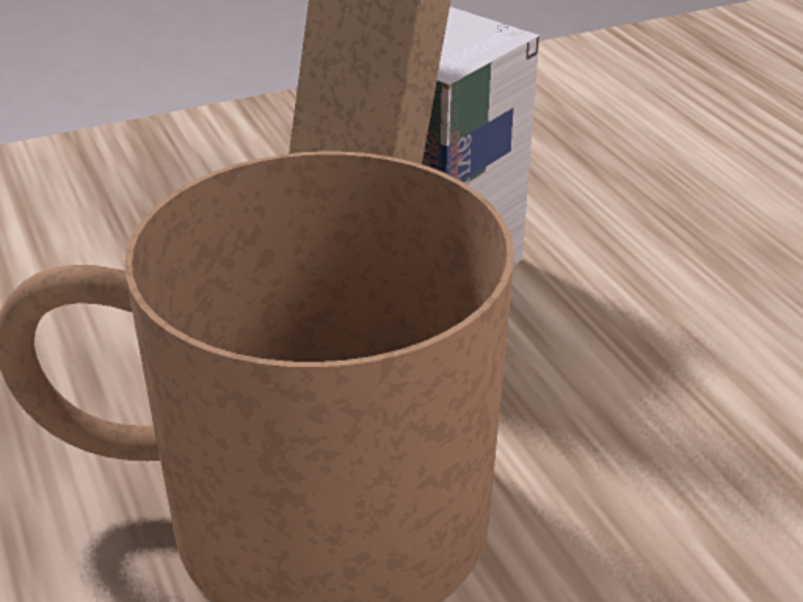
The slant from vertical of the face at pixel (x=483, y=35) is 90°.
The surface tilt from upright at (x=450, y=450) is 1°.
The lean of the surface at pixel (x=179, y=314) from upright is 1°.
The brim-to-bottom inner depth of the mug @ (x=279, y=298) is 3.5 inches.
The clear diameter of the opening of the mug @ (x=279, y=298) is 3.5 inches.
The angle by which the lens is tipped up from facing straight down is 54°.
